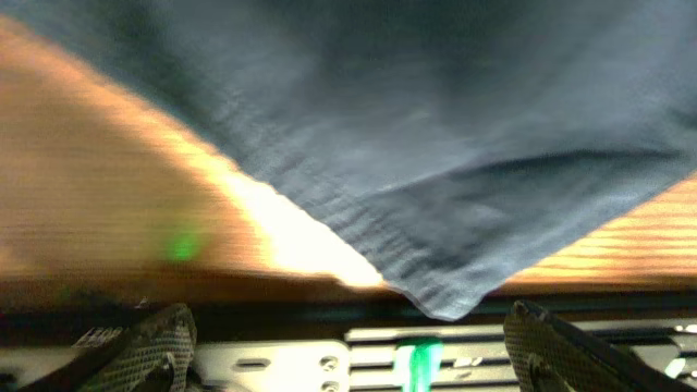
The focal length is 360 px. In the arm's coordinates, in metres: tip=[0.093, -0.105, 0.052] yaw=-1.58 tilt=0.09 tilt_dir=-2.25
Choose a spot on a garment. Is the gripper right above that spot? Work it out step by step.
Garment: pixel (465, 126)
Going straight down, the gripper lands at: (338, 206)
Gap right in the picture ≈ 0.049 m
Gap up in the picture ≈ 0.032 m
Picture right, in the arm's axes = (cos(yaw), sin(yaw)) = (cos(-1.58), sin(-1.58)) = (-0.009, -1.000)
Picture up, in the arm's axes = (-sin(yaw), cos(yaw)) = (1.000, -0.009)
Move = gap right × picture right + gap up × picture up = 0.049 × (-0.009, -1.000) + 0.032 × (1.000, -0.009) = (0.032, -0.049) m
Goal = tip + move = (0.093, -0.105) + (0.032, -0.049) = (0.125, -0.154) m
Length of the move = √(0.032² + (-0.049)²) = 0.059 m
Lined up (within 0.02 m)? 0.059 ≥ 0.02, so no
